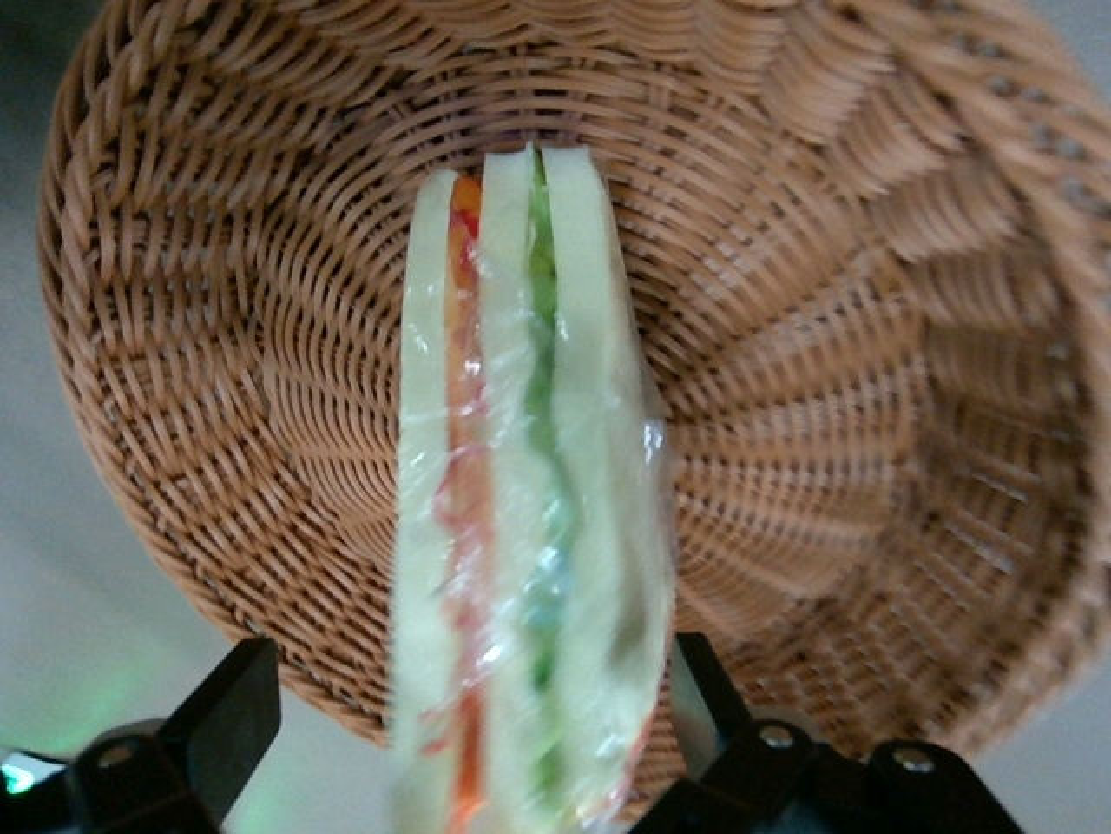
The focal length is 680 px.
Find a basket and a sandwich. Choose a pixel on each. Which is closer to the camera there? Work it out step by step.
Basket: pixel (861, 186), depth: about 15.6 cm
Sandwich: pixel (533, 582), depth: about 13.5 cm
Compare the depths: 13.5 < 15.6
Answer: sandwich
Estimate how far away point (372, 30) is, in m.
0.153
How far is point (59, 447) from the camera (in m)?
0.300
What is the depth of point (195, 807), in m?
0.085
